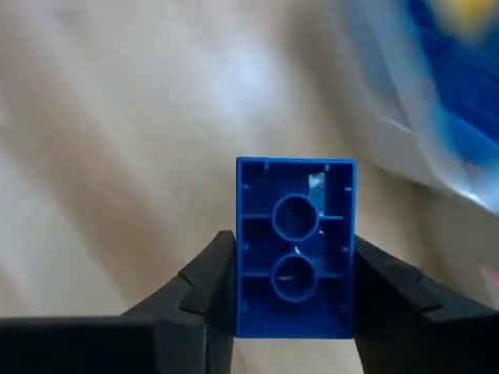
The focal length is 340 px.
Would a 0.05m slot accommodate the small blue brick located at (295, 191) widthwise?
yes

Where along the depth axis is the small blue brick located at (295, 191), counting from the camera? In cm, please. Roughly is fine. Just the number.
9

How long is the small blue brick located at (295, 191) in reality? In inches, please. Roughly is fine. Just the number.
2

